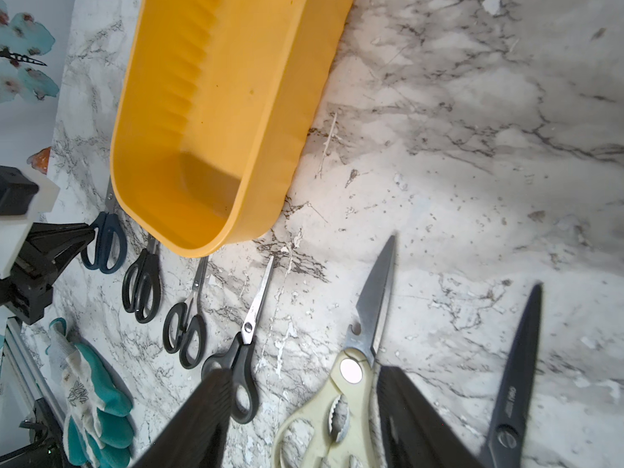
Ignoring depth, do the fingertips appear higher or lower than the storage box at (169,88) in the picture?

Lower.

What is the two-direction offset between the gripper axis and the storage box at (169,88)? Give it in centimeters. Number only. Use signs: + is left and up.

[+11.6, +7.7]

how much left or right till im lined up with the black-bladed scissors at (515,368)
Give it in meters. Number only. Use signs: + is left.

-0.114

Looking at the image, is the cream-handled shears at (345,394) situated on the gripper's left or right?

right

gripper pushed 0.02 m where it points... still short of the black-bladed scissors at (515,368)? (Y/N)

Y.

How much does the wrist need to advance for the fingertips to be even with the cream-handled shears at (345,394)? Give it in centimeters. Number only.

6.1

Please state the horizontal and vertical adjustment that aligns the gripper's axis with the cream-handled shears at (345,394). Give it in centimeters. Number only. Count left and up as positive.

[-3.3, -9.3]

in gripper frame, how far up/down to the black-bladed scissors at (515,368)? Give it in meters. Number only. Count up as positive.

-0.041

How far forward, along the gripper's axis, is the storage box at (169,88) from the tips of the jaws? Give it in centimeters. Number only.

21.5

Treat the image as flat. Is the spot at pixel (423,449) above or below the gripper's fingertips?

Below.

